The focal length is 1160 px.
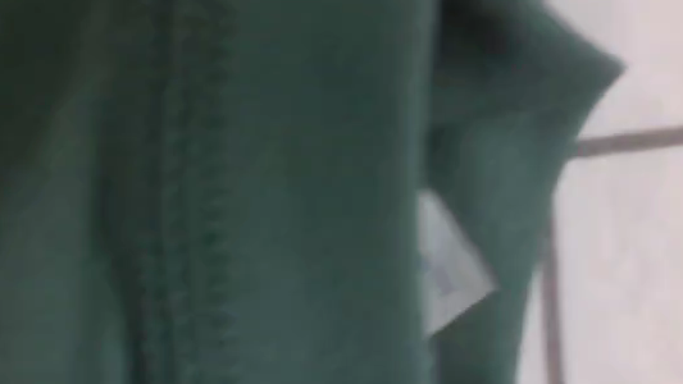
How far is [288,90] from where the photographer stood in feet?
0.452

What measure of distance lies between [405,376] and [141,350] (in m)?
0.033

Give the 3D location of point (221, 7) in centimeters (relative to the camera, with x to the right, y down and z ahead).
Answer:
(-1.4, -2.1, 13.5)

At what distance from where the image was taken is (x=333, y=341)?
14.1 centimetres

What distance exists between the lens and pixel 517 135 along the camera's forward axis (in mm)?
146

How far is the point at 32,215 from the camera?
141 millimetres

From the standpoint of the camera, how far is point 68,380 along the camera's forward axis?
14.4 centimetres

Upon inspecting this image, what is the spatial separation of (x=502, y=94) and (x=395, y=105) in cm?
1.6

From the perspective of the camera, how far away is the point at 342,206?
0.139 metres

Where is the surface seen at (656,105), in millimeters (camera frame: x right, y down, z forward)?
(39, -11, 145)

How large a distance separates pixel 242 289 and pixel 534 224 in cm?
3.8

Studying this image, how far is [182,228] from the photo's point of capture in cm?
13.8

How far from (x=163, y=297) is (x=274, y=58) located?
3.2 cm

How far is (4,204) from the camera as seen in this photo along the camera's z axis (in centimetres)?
14.2

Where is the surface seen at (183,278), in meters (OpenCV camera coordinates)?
(-0.019, 0.010, 0.139)

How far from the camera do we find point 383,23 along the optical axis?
13.5cm

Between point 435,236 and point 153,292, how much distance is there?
3.6 centimetres

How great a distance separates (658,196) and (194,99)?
0.059 m
